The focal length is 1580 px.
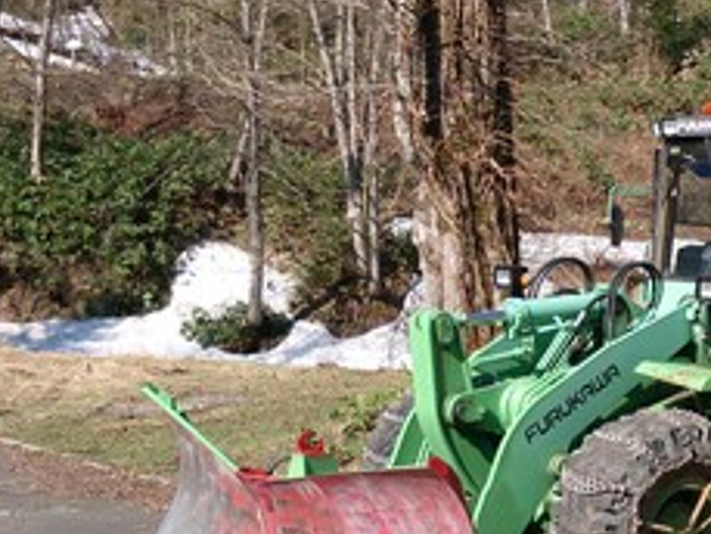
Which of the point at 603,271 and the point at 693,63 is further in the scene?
the point at 693,63

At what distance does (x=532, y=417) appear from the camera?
7.61m

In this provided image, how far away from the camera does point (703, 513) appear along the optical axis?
785cm

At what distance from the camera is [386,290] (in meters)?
30.9

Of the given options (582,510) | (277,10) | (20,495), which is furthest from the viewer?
(277,10)

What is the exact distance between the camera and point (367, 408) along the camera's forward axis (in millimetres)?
15462

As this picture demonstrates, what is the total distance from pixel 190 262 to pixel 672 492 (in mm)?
23745

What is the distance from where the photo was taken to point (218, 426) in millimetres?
16586

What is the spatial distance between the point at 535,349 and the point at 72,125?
26.2 meters

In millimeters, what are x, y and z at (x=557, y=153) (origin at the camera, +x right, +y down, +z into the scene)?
(3131, -1765, 24457)

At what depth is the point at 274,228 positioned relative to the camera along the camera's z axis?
32037 mm

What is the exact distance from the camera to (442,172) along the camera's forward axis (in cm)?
1228

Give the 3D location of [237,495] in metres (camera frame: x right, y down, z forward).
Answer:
(-0.62, 1.21, 8.49)

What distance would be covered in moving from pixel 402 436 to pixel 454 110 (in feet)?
14.2

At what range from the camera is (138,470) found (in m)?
14.3

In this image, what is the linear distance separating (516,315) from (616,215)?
3.29 feet

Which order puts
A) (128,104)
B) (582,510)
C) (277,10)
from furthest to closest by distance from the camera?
(128,104)
(277,10)
(582,510)

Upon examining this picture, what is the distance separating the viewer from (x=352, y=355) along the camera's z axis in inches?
1063

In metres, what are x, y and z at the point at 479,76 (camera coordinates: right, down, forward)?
(0.97, -1.48, 12.31)

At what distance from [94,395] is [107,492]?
21.7 ft

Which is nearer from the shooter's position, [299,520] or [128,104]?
[299,520]

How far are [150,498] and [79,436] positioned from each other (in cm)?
389

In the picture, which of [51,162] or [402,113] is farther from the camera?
[51,162]
